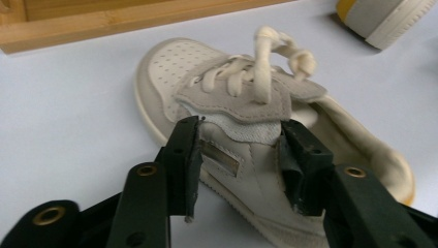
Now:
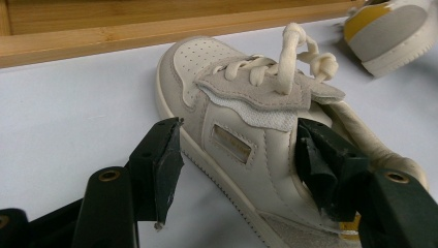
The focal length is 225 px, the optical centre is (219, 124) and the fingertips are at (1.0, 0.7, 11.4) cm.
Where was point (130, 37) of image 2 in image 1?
[131, 20]
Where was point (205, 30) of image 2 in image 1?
[203, 10]
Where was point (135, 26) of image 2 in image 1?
[136, 8]
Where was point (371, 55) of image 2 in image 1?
[368, 30]
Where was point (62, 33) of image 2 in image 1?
[70, 18]
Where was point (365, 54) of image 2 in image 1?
[362, 31]
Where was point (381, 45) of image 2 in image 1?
[375, 17]
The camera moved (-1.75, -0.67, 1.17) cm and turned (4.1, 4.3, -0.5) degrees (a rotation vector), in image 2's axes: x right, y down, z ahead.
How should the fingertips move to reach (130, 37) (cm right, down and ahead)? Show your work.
Match in image 1: (131, 20)
Lens distortion: small
Without the rotation = (131, 20) rotated by (-4.1, -4.3, 0.5) degrees = (115, 35)
Disparity in x = 115 − 130 = -15 px
Pixels from centre = 115 − 219 = -104 px
Depth = (focal length × move right − pixels from centre × move ahead) ÷ disparity = (225 × (-1.75) − (-104) × 1.17) ÷ (-15) = (-393.75 − (-121.68)) ÷ (-15) = -272.07 ÷ (-15) = 18.1 cm
Right of the camera = (x − centre x) × depth ÷ focal length = (130 − 219) × 18.1 ÷ 225 = -7.2 cm
Down from the camera = (y − centre y) × depth ÷ focal length = (37 − 124) × 18.1 ÷ 225 = -7.0 cm
From the fingertips = (right, down, depth) − fingertips = (-7.2, -7.0, 18.1) − (1.0, 0.7, 11.4) = (-8.2, -7.7, 6.7) cm
Would the fingertips close on that exact spot? no
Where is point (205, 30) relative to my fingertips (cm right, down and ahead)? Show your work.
Match in image 1: (203, 10)
Lens distortion: small
Without the rotation = (203, 10) rotated by (-4.1, -4.3, 0.5) degrees = (188, 29)
Disparity in x = 188 − 205 = -17 px
Pixels from centre = 188 − 219 = -31 px
Depth = (focal length × move right − pixels from centre × move ahead) ÷ disparity = (225 × (-1.75) − (-31) × 1.17) ÷ (-17) = (-393.75 − (-36.27)) ÷ (-17) = -357.48 ÷ (-17) = 21.0 cm
Right of the camera = (x − centre x) × depth ÷ focal length = (205 − 219) × 21.0 ÷ 225 = -1.3 cm
Down from the camera = (y − centre y) × depth ÷ focal length = (30 − 124) × 21.0 ÷ 225 = -8.8 cm
From the fingertips = (right, down, depth) − fingertips = (-1.3, -8.8, 21.0) − (1.0, 0.7, 11.4) = (-2.3, -9.5, 9.6) cm
Would the fingertips close on that exact spot? no
